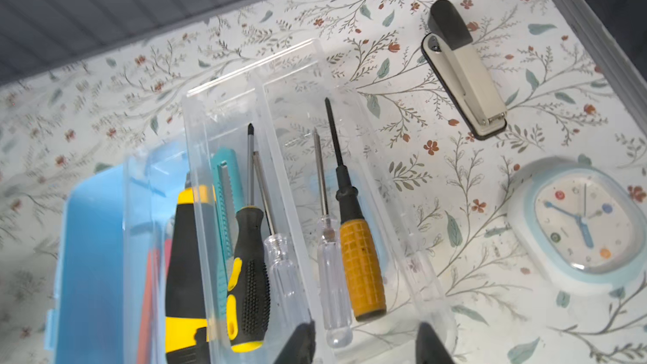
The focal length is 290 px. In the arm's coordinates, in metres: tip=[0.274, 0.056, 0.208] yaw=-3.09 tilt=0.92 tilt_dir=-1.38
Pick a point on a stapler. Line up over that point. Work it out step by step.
Stapler: pixel (456, 63)
Spot straight below the gripper: (400, 327)
Error right in the picture ≈ 0.079 m
Error up in the picture ≈ 0.245 m
Picture right, in the arm's axes = (cos(yaw), sin(yaw)) = (cos(-3.09), sin(-3.09)) = (-0.999, -0.052)
Picture up, in the arm's axes = (-sin(yaw), cos(yaw)) = (0.052, -0.999)
Move = error right · picture right + error up · picture up = 0.079 · (-0.999, -0.052) + 0.245 · (0.052, -0.999) = (-0.066, -0.249) m
Target = tip + move = (0.274, 0.056) + (-0.066, -0.249) = (0.208, -0.193) m
Distance to move = √((-0.066)² + (-0.249)²) = 0.258 m
Lined up before moving (within 0.02 m)? 0.258 ≥ 0.02, so no
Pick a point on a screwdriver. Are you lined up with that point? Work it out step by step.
Screwdriver: pixel (248, 287)
Spot straight below the gripper: (400, 327)
Error right in the picture ≈ -0.082 m
Error up in the picture ≈ 0.023 m
Picture right, in the arm's axes = (cos(yaw), sin(yaw)) = (cos(-3.09), sin(-3.09)) = (-0.999, -0.052)
Picture up, in the arm's axes = (-sin(yaw), cos(yaw)) = (0.052, -0.999)
Move = error right · picture right + error up · picture up = -0.082 · (-0.999, -0.052) + 0.023 · (0.052, -0.999) = (0.083, -0.019) m
Target = tip + move = (0.274, 0.056) + (0.083, -0.019) = (0.357, 0.037) m
Distance to move = √(0.083² + (-0.019)²) = 0.085 m
Lined up (within 0.02 m)? 0.085 ≥ 0.02, so no
